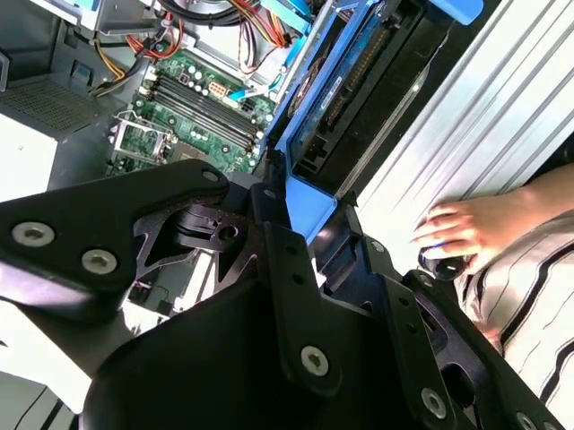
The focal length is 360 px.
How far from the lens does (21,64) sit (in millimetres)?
374

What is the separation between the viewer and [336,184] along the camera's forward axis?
14.7cm

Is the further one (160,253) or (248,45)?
(248,45)

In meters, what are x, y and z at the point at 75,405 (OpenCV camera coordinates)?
(-0.037, 0.034, 0.063)

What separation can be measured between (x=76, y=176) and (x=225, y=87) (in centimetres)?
19.7

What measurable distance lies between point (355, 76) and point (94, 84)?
412 millimetres

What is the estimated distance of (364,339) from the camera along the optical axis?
0.08 meters

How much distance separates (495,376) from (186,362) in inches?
3.01

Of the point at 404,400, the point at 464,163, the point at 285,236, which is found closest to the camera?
the point at 404,400

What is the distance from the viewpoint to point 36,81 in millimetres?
379

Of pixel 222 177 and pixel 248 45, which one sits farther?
pixel 248 45

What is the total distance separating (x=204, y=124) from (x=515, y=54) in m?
0.37

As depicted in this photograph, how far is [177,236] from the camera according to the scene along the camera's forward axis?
103mm

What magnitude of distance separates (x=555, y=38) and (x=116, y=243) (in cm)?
51.1

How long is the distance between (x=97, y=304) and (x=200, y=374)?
0.02 m

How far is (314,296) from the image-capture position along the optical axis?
0.261ft

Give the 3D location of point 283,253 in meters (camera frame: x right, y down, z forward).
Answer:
(0.000, 0.010, 0.088)

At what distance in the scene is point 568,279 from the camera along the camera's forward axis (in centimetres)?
42.2

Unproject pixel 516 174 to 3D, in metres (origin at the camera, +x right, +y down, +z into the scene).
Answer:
(0.313, -0.053, 0.477)

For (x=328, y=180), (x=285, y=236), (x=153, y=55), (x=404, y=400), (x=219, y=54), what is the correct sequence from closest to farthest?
(x=404, y=400) < (x=285, y=236) < (x=328, y=180) < (x=153, y=55) < (x=219, y=54)

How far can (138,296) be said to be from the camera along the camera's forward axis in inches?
15.47

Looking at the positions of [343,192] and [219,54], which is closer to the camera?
[343,192]

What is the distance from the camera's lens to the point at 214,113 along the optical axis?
0.43m
